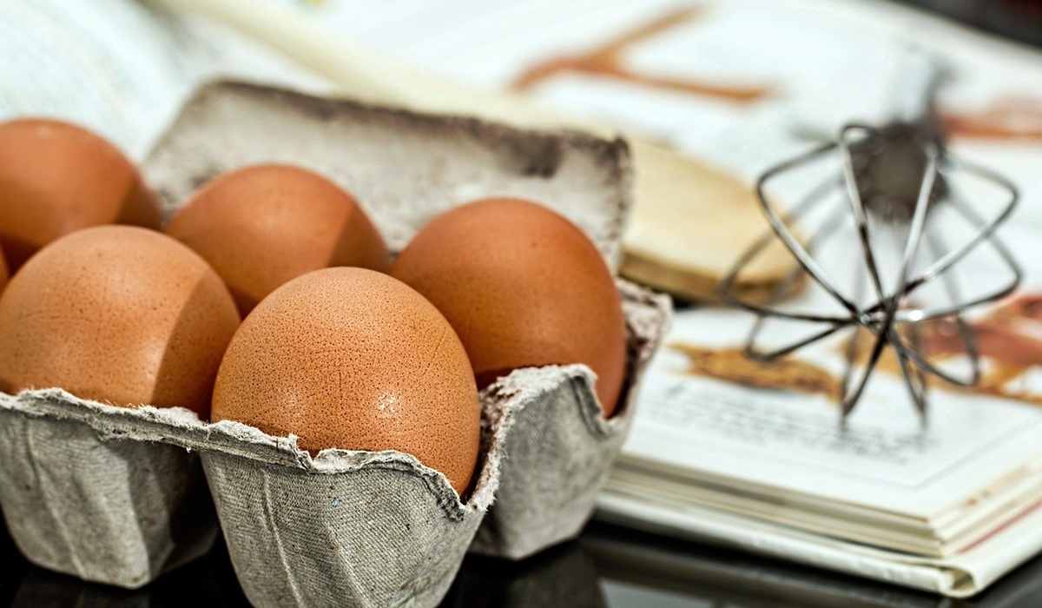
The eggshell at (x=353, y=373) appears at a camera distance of twelve inches.
